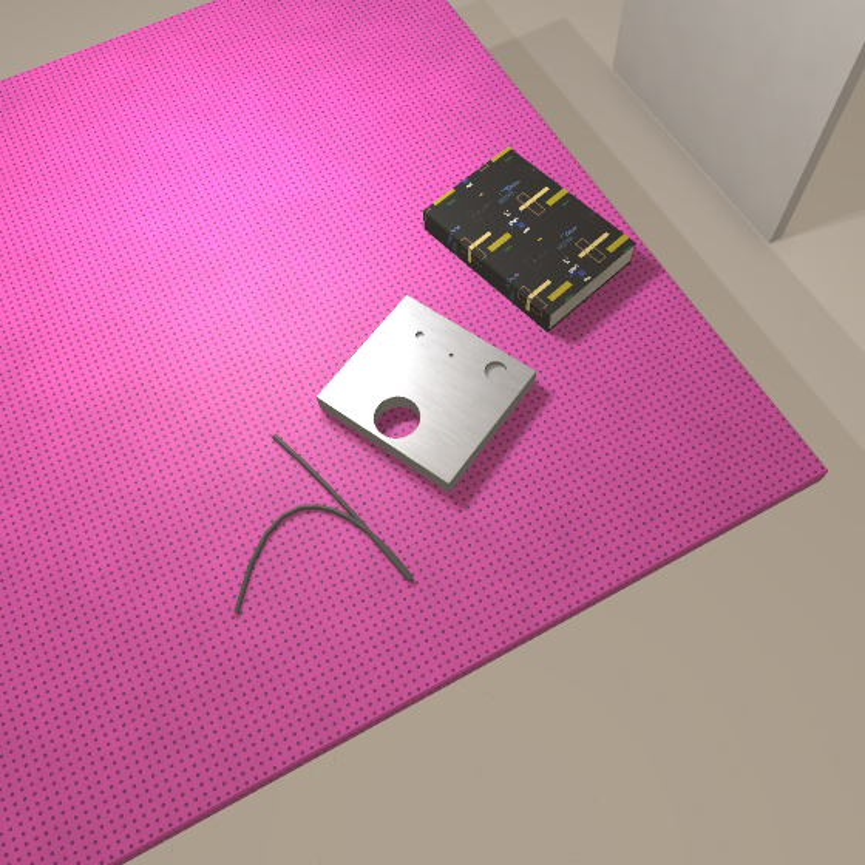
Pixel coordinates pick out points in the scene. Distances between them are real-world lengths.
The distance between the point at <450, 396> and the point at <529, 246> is 0.22 metres.
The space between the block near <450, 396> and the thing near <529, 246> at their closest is 0.06 metres.
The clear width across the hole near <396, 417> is 0.05 metres.
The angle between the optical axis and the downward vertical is 26 deg.
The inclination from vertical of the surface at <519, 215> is 90 deg.
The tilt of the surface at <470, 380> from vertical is 90 deg.
